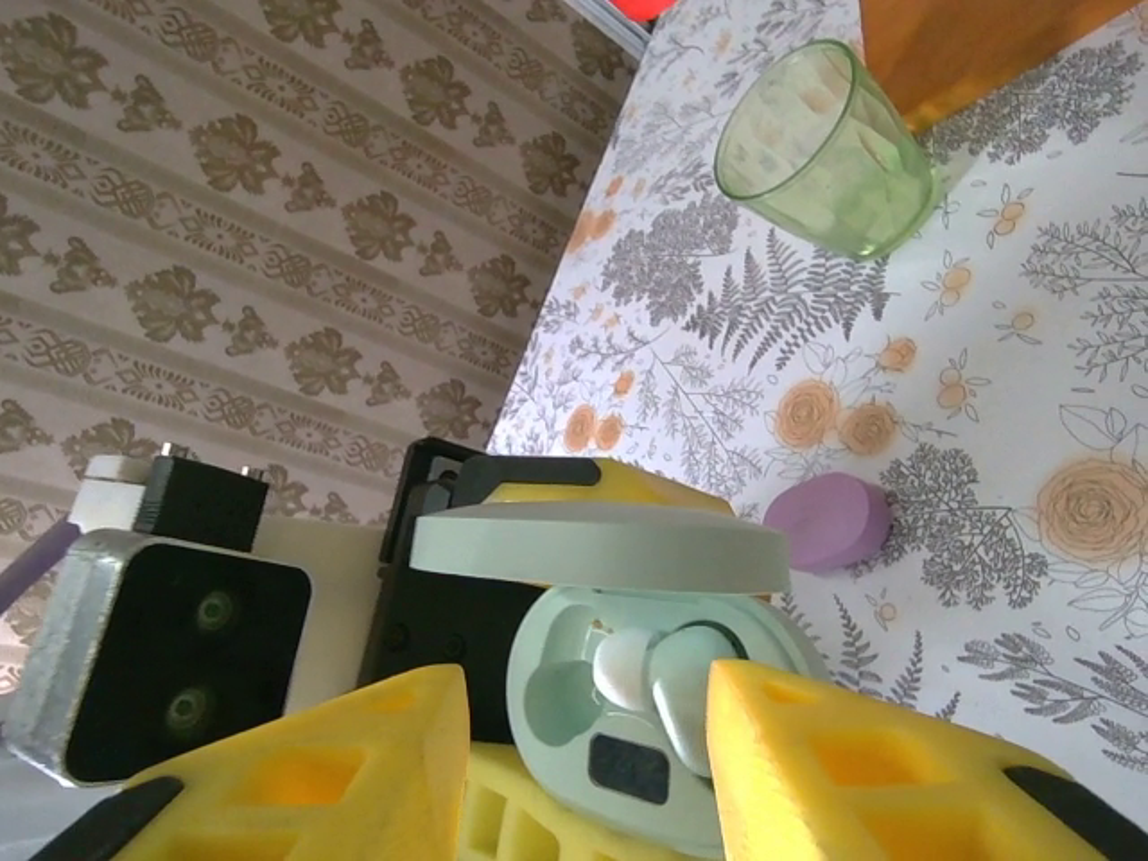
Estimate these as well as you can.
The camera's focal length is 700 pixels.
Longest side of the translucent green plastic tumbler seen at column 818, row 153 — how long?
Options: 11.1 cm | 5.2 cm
11.1 cm
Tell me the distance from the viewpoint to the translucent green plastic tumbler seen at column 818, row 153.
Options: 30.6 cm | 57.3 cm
30.6 cm
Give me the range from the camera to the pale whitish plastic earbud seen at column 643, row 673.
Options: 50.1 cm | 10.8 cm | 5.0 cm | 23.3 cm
10.8 cm
